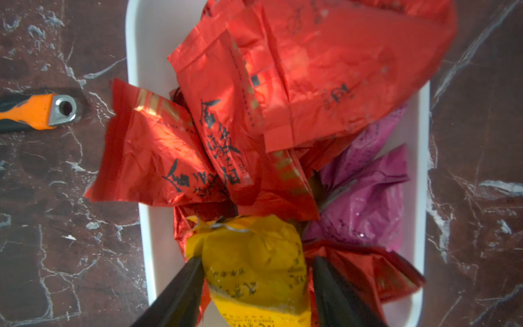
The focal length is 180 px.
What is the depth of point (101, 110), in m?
0.17
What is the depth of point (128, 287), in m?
0.18
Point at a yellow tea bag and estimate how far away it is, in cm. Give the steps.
Location: (254, 254)
Edges: (205, 275), (307, 270)
Size in the image = sqrt((307 - 205)^2 + (275 - 270)^2) = 102 px
Real size ≈ 4.6 cm
Depth = focal length * real size / size in the image = 180 * 4.6 / 102 = 8.1 cm
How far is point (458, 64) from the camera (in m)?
0.16
